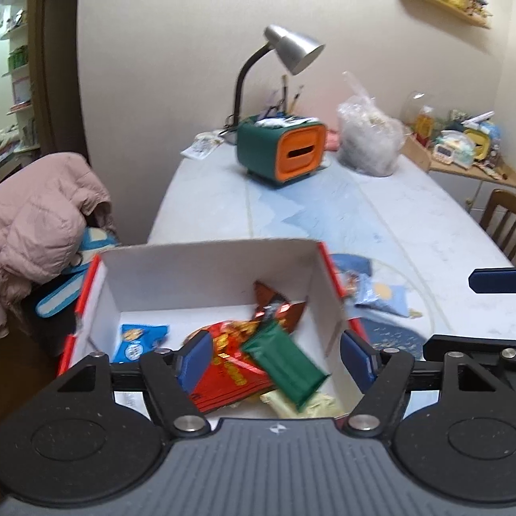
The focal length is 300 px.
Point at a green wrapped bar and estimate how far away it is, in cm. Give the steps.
Position in the image: (286, 367)
Edges: (255, 332), (314, 394)
Size in pixels = √((314 − 255)² + (394 − 332)²) = 86 px
Physical size ≈ 8.5 cm
Depth = focal length × physical size / size in pixels = 300 × 8.5 / 86 = 29.7 cm
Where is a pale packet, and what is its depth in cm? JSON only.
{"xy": [320, 406], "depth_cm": 26.7}
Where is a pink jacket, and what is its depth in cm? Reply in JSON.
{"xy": [30, 222], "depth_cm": 63.8}
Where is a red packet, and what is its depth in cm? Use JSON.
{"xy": [229, 365], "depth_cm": 26.8}
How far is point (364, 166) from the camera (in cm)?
79.4
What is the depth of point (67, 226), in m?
0.688
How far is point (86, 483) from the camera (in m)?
0.035
